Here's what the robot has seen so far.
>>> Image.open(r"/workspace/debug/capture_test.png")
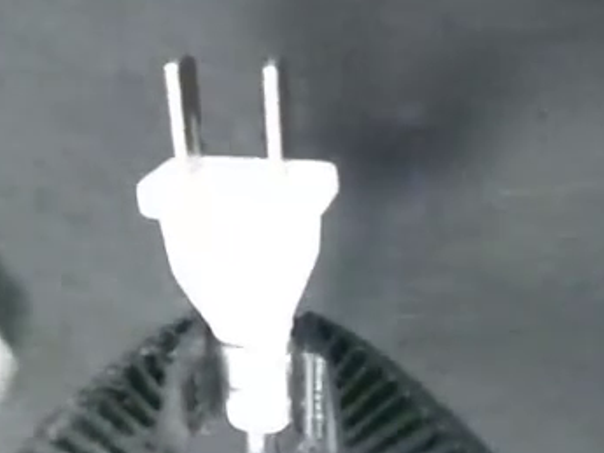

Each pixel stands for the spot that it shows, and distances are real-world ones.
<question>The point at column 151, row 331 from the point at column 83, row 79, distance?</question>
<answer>5.0 cm</answer>
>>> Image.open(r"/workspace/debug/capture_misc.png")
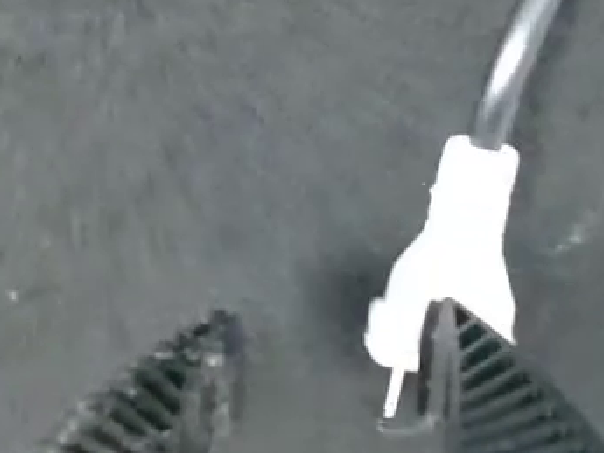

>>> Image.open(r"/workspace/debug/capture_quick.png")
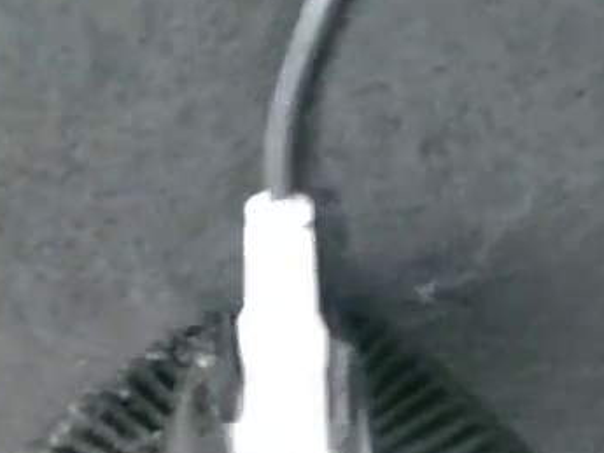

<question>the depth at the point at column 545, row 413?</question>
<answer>12.3 cm</answer>
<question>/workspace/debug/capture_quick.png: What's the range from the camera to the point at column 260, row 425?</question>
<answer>11.4 cm</answer>
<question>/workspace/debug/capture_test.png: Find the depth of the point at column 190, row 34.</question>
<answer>12.8 cm</answer>
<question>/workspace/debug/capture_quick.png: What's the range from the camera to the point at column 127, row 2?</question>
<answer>9.6 cm</answer>
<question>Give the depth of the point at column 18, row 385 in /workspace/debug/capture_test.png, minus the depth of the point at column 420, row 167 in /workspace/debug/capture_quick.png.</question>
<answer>6.2 cm</answer>
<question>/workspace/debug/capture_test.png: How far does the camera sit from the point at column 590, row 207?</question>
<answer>14.0 cm</answer>
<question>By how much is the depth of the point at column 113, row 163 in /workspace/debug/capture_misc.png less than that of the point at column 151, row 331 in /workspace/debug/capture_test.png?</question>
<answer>2.7 cm</answer>
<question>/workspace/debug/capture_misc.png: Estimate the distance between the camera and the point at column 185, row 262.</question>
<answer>13.5 cm</answer>
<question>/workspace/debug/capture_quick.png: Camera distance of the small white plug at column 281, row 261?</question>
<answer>10.8 cm</answer>
